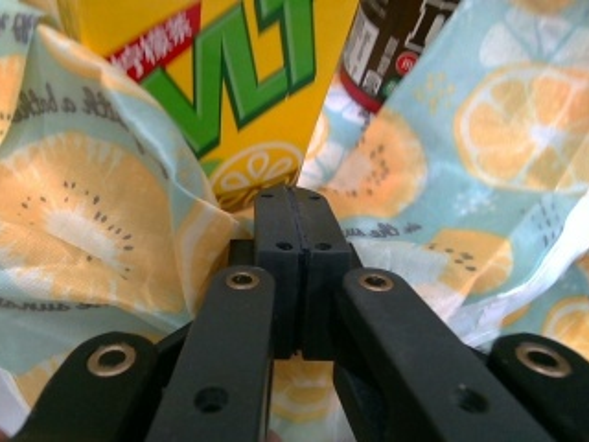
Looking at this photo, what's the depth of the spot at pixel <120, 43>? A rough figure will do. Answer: 7 centimetres
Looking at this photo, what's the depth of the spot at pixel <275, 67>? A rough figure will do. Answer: 10 centimetres
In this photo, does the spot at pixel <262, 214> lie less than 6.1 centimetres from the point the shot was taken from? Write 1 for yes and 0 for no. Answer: 0
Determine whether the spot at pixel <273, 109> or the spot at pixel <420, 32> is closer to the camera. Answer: the spot at pixel <273, 109>
